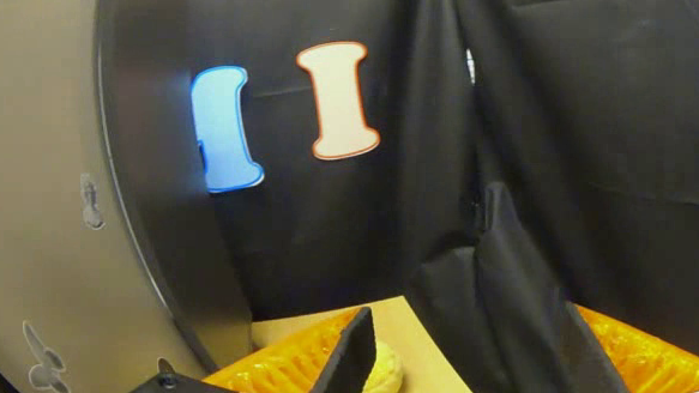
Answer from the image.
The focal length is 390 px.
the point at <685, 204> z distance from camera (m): 0.395
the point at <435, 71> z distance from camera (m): 0.900
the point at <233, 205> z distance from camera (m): 0.874
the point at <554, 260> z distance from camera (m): 0.745
